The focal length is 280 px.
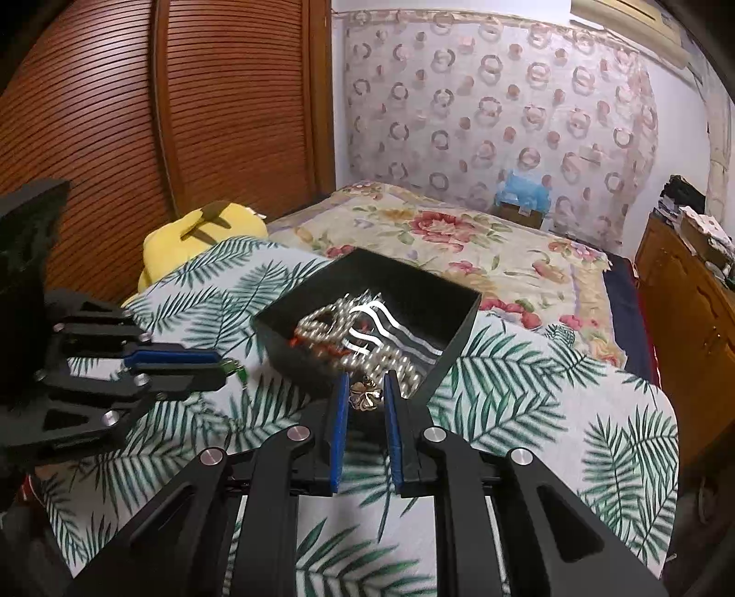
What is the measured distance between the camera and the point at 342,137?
6.514ft

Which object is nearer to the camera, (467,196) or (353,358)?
(353,358)

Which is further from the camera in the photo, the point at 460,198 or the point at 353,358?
the point at 460,198

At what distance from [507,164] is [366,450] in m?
2.011

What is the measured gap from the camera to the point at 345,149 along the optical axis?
2.058 m

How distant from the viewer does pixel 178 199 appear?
71.8 cm

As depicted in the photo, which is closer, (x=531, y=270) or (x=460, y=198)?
(x=531, y=270)

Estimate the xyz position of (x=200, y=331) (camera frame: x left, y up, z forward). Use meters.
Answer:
(0.178, -0.023, 0.267)

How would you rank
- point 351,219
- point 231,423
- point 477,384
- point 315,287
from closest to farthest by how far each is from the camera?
point 231,423 < point 477,384 < point 315,287 < point 351,219

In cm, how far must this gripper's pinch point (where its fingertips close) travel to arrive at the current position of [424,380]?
4.1

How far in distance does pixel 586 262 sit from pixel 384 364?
118.5 centimetres

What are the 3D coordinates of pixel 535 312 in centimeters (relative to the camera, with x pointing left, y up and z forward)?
(-47.0, -0.5, 68.6)

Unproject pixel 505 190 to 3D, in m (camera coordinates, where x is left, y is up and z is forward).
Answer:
(-0.948, 0.810, 1.634)

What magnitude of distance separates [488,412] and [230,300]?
289mm

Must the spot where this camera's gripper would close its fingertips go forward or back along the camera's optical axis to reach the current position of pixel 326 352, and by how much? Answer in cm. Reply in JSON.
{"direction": "forward", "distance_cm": 8.2}

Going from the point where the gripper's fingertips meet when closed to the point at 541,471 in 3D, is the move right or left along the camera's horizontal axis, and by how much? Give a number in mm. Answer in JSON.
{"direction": "right", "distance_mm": 48}

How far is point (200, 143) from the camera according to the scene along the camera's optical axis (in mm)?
701

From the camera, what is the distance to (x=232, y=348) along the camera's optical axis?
24.9cm

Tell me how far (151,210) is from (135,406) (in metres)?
0.899

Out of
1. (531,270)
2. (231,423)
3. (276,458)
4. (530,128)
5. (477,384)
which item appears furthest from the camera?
(530,128)

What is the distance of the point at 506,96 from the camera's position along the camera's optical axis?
1.273 meters

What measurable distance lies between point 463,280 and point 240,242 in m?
0.607

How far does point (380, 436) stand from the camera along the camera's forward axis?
16.9 centimetres

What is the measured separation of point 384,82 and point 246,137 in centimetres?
136.3

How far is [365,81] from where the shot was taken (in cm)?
161.4

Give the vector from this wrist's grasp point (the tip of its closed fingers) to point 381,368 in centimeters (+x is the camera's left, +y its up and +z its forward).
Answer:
(-1.0, -0.5, 6.7)

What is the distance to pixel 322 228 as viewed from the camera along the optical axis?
1.006 meters
